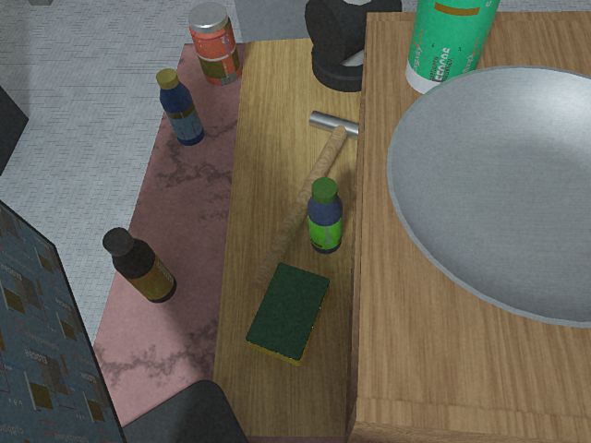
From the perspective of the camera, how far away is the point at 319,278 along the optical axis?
1.837 ft

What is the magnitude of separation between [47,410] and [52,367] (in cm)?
4.7

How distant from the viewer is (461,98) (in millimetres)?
305

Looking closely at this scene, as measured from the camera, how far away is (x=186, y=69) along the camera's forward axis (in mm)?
832

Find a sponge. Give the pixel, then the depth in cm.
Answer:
(289, 314), 53.9 cm

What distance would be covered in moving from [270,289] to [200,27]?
43.1 centimetres

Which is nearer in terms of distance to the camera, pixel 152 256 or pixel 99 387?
pixel 99 387

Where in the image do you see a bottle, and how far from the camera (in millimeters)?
(325, 216), 534 millimeters

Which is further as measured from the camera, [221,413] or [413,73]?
[221,413]

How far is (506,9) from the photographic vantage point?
2084 mm

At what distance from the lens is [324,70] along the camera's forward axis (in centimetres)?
75.2

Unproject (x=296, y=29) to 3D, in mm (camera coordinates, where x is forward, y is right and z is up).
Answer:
(1809, 6, 784)

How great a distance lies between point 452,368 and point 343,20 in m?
0.56

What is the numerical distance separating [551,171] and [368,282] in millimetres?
147

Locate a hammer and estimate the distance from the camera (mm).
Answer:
(299, 204), 633 mm

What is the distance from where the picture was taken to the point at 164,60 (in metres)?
2.08

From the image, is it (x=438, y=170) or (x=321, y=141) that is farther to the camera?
(x=321, y=141)

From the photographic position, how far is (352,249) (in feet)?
1.99

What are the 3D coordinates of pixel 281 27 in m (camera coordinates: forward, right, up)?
(1.807, -0.058, 0.791)

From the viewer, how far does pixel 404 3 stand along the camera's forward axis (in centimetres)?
216.2
